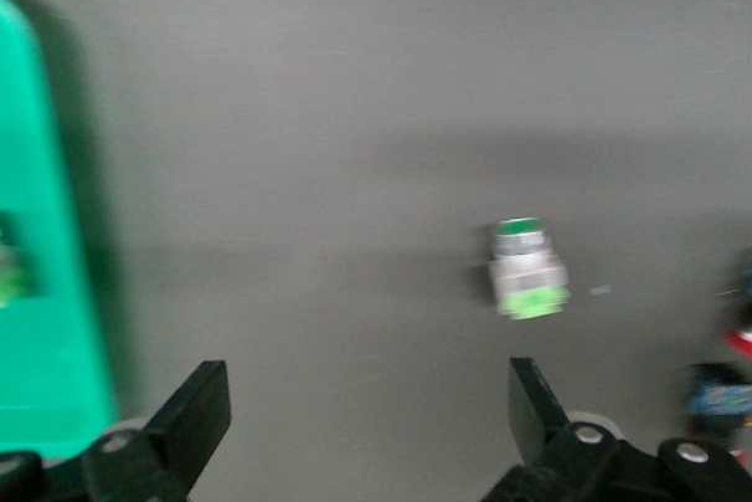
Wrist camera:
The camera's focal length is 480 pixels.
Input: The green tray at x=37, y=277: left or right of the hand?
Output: To line up with the green tray at x=37, y=277, the gripper must shift left.
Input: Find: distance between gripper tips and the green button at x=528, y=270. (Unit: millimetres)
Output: The Euclidean distance from the gripper fingertips to the green button at x=528, y=270 is 182 millimetres.
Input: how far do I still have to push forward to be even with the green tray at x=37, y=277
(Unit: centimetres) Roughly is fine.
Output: Along the tool axis, the green tray at x=37, y=277 sits beyond the tool tip by 18 centimetres.
